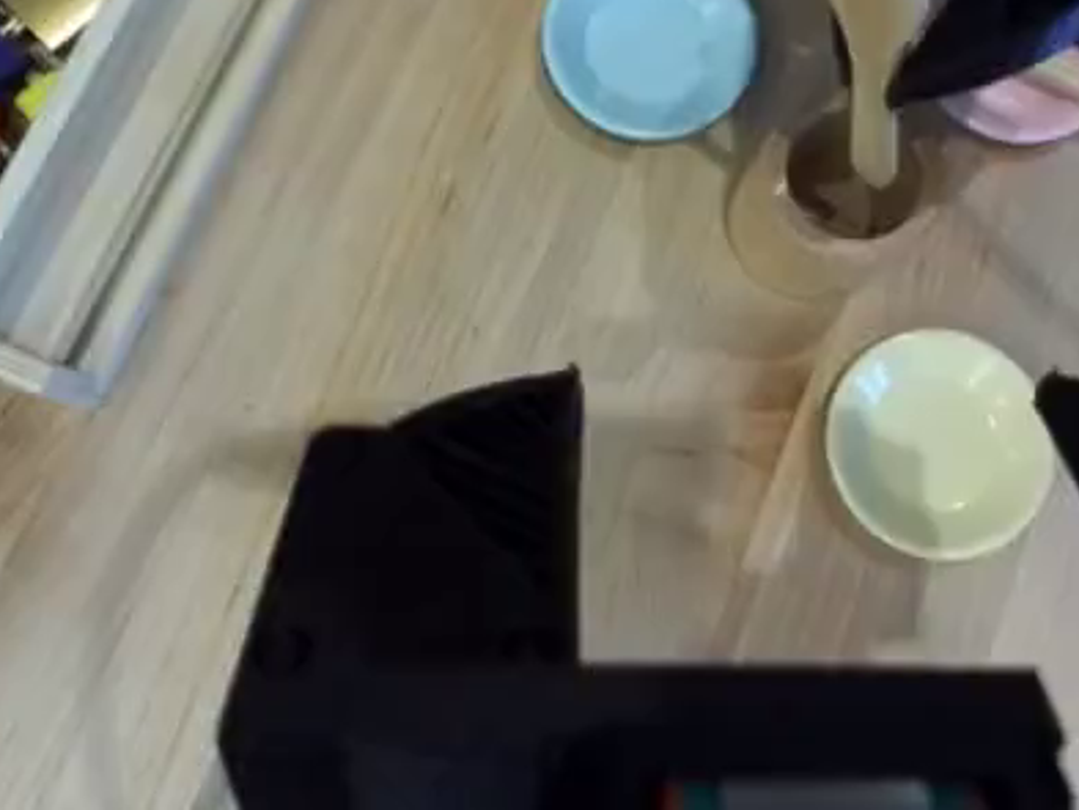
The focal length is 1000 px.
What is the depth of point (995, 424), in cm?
35.4
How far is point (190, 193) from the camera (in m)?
0.35
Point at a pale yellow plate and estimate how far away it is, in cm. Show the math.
Position in the image: (940, 443)
Edge pixels: (901, 337), (974, 556)
Size in the image = √((974 − 901)² + (556 − 337)²) = 231 px
Actual size ≈ 7.8 cm
Depth = focal length × actual size / size in the image = 1000 × 7.8 / 231 = 33.8 cm
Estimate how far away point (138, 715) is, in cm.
32.6
